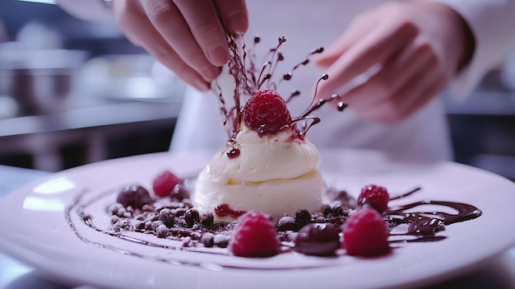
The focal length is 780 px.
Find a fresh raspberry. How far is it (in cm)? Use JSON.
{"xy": [254, 236], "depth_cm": 31.4}
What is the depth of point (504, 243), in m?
0.296
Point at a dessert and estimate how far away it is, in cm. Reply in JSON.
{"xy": [267, 193], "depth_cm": 37.7}
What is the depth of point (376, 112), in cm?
47.5
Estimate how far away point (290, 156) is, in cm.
38.0
